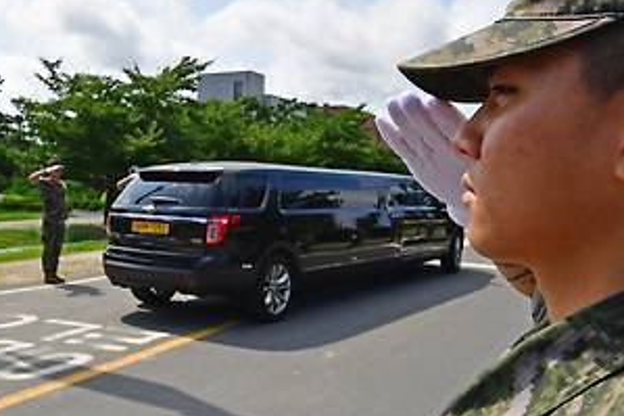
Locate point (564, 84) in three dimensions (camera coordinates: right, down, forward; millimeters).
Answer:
(303, -150, 1000)

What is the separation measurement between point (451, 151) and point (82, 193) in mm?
32597

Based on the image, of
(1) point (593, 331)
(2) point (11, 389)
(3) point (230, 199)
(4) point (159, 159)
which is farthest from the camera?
(4) point (159, 159)

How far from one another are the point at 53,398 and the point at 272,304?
3523 millimetres

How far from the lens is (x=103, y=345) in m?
6.59

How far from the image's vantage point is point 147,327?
754cm

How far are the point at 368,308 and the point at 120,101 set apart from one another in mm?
15324

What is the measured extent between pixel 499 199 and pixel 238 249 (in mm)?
6913

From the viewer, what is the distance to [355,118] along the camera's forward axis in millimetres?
38676

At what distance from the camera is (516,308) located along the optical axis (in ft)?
33.2

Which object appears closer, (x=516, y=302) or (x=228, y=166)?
(x=228, y=166)

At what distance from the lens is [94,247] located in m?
15.7

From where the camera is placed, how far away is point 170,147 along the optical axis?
892 inches

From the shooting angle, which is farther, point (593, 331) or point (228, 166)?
point (228, 166)

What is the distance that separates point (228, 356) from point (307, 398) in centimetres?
130

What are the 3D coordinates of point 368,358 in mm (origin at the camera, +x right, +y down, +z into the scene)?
(465, 1313, 6746)

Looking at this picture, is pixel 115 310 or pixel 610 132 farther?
pixel 115 310

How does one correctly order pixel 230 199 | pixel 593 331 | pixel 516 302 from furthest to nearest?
pixel 516 302 → pixel 230 199 → pixel 593 331

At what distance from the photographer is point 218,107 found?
29.7 metres

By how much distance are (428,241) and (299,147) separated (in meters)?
21.7

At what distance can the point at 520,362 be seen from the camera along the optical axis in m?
1.00

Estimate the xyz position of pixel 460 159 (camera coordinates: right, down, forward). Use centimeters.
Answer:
(31, -10, 173)

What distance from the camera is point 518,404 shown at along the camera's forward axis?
959mm
